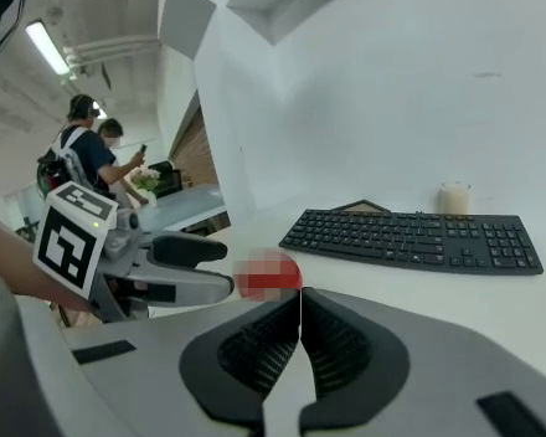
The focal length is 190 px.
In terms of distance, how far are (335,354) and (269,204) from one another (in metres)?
0.61

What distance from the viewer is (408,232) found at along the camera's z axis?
26.9 centimetres

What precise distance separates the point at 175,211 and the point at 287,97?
1.03 meters

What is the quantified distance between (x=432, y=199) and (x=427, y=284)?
9.22 inches

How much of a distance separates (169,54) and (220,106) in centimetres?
193.0

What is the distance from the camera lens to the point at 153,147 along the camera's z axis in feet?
14.21

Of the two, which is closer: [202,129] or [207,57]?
[207,57]

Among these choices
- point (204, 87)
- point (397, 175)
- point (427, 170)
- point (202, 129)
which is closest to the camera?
point (427, 170)

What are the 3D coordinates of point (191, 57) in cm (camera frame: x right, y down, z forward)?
(-44.1, -78.8, 72.4)

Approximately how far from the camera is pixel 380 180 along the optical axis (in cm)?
42.5

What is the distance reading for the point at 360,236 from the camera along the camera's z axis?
1.040 ft

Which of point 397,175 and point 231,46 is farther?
point 231,46

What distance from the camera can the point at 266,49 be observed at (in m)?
0.51

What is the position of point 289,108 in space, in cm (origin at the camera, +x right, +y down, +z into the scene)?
(5.1, -38.4, 58.7)

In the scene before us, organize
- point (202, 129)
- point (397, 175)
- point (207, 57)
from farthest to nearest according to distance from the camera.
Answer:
point (202, 129)
point (207, 57)
point (397, 175)

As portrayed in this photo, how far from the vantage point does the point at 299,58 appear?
1.512ft

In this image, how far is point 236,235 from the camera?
0.53 meters

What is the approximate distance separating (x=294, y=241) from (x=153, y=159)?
17.490 ft

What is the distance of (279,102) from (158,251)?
610 millimetres

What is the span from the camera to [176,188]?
2858 millimetres

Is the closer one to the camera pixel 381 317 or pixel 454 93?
pixel 381 317

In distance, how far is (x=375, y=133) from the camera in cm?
38.2

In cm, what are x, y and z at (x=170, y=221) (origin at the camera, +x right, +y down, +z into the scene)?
(-59.1, 2.7, 104.2)
